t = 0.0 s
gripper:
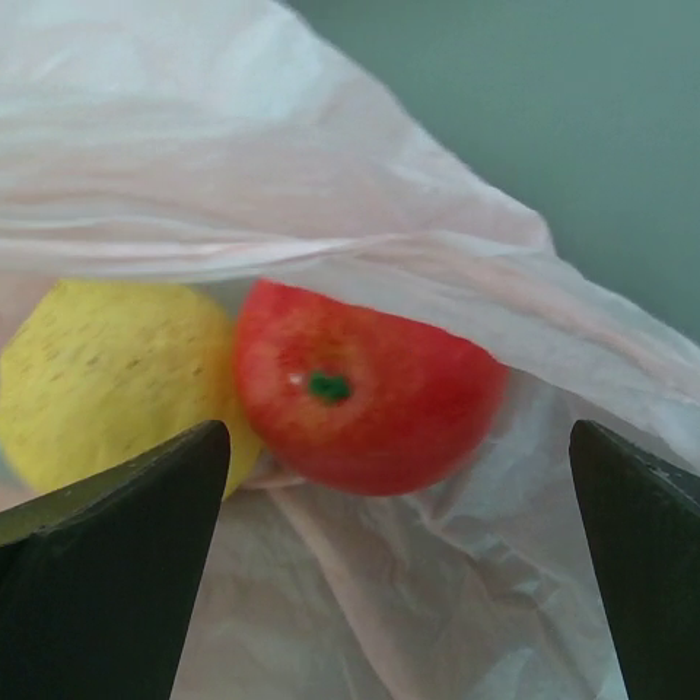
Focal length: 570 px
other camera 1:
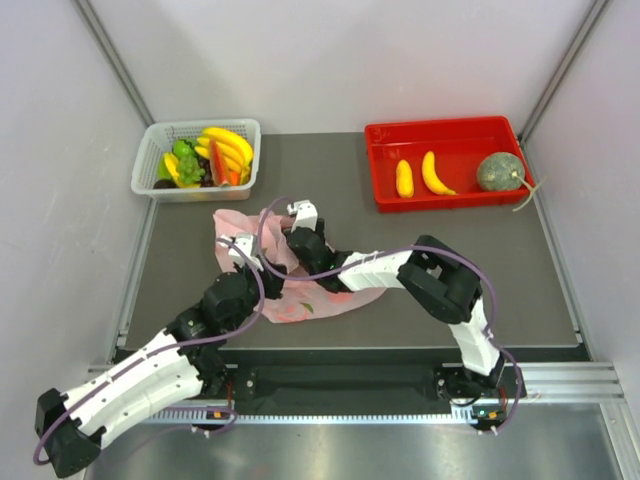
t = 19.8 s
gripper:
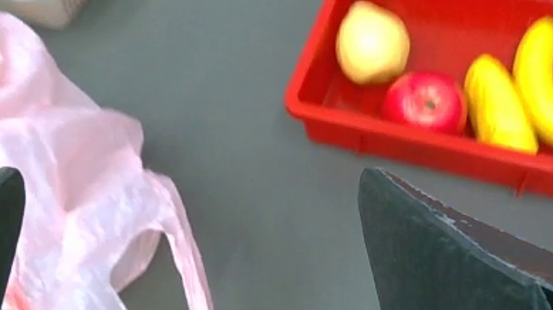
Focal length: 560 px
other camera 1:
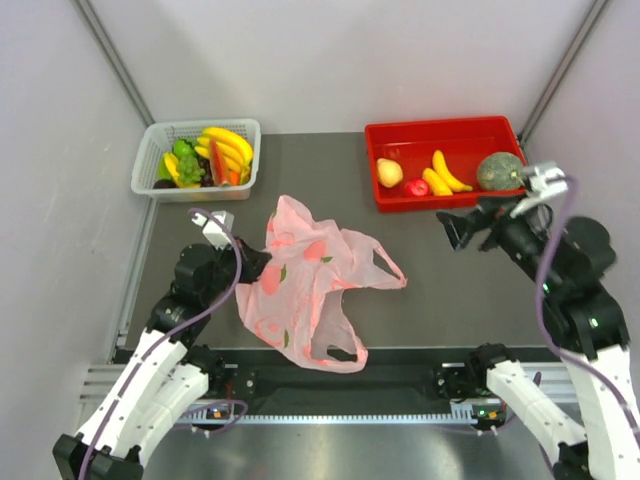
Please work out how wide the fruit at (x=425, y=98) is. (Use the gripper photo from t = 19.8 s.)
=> 6.8 centimetres
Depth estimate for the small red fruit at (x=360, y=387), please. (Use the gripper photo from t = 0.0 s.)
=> 14.5 centimetres
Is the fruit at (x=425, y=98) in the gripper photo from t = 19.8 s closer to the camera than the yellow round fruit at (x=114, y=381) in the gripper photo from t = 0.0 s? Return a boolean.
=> False
